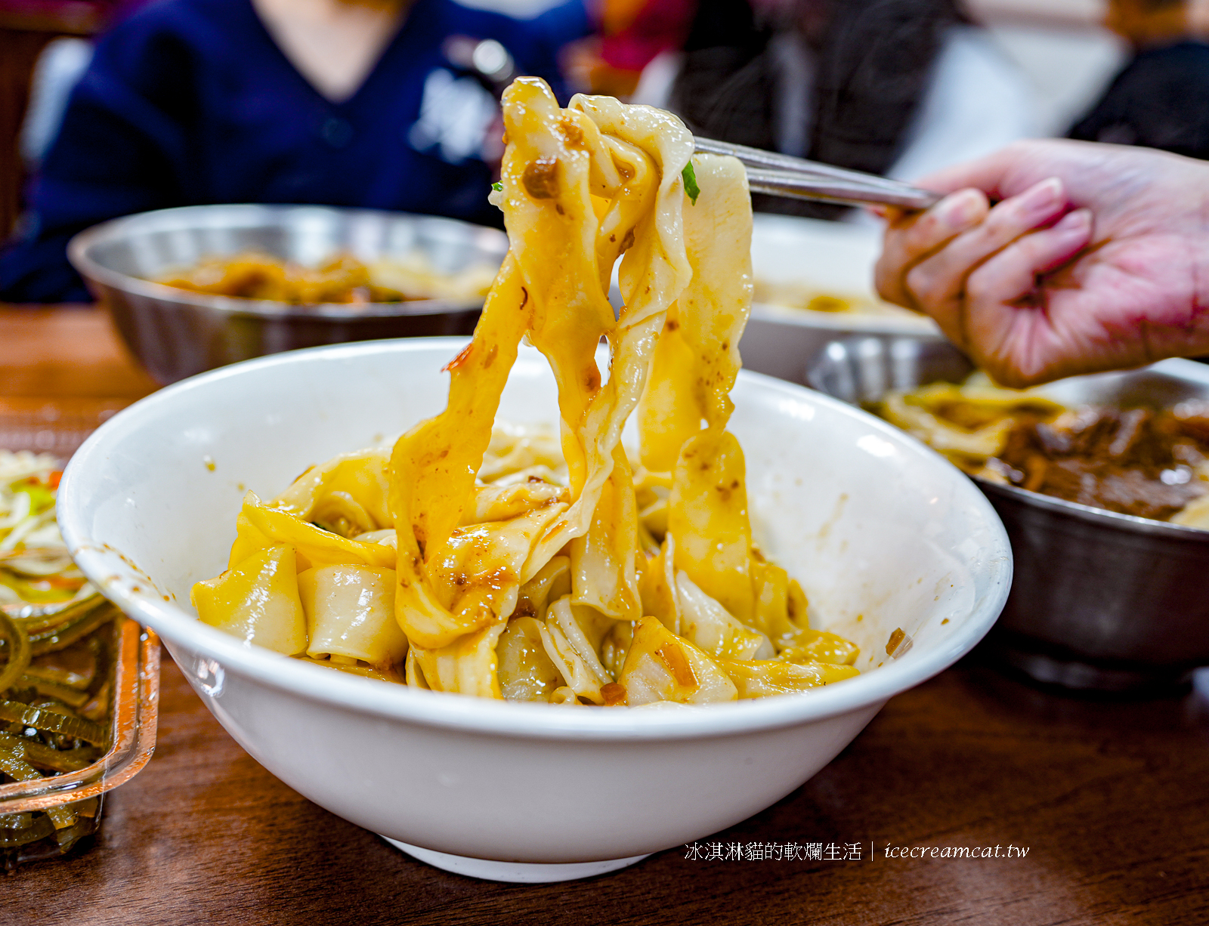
what is distance of the metal chopsticks at pixel (817, 179) to the camera
I need it in mm.

261 mm

Say whether the white bowl base at pixel (513, 868) sits closer to the lens than point (706, 460) does.

yes

What is the depth value of point (140, 436), in mm?

230 mm

How far is the white bowl base at pixel (513, 868) located from point (706, 460), in mm?

101 mm

Taking depth into account, what's the distance between point (535, 680) and the metal chopsticks at pixel (817, 179), in mm?

140 mm

How far back from the lens is point (535, 680), in mm?

226 mm

Tell me how far into the scene point (111, 451) sits, measured from the camera. I need it in mm.

220 mm

What is the true 3D distance from point (111, 451) to point (140, 436), in mm?

10 mm

